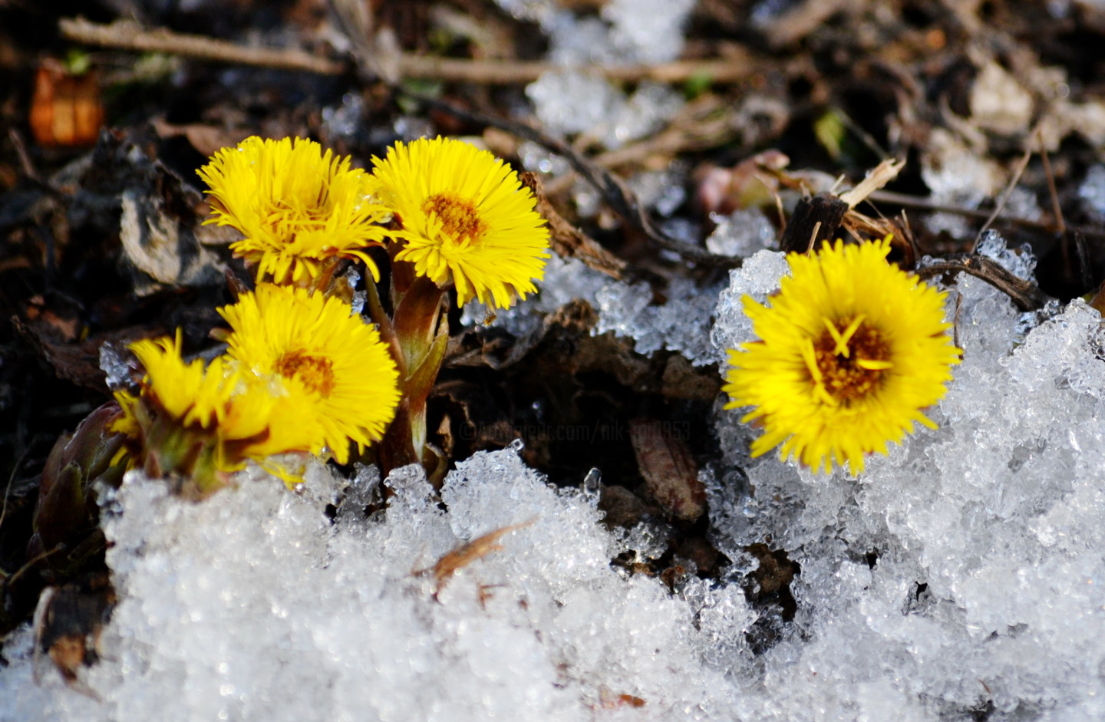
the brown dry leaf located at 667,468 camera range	0.15 m
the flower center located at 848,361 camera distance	0.12 m
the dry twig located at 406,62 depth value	0.21 m
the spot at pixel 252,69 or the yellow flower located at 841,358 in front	the yellow flower located at 841,358
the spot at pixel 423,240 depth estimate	0.13 m
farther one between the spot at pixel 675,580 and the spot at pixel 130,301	the spot at pixel 130,301
